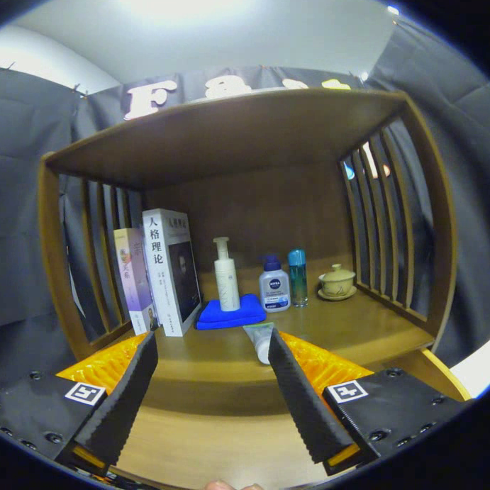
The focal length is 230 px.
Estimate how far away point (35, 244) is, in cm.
69.5
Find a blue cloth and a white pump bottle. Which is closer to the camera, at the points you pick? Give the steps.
Blue cloth: pixel (249, 313), depth ≈ 43.3 cm
White pump bottle: pixel (225, 267), depth ≈ 48.5 cm
Comparison: 43.3 < 48.5
Closer: blue cloth
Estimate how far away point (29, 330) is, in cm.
58.1
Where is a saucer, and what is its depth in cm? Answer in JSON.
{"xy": [354, 290], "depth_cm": 45.3}
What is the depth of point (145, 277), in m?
0.435
